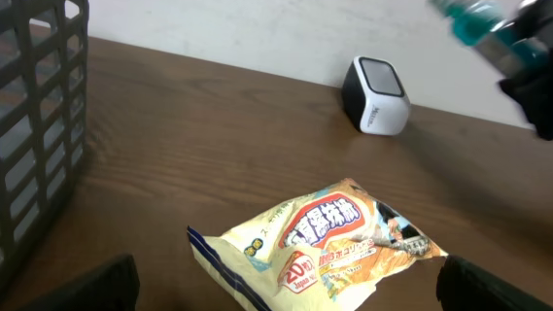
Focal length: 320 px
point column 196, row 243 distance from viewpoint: 253 mm.
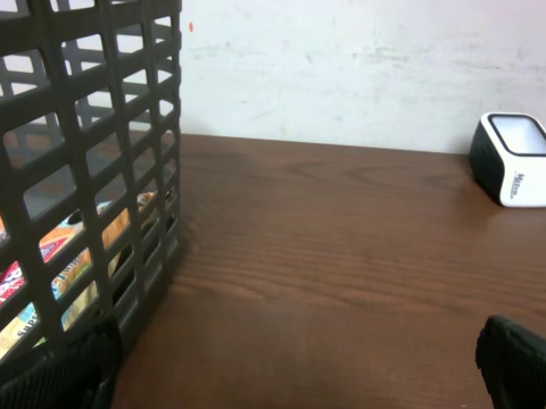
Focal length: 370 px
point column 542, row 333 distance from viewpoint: 286 mm.
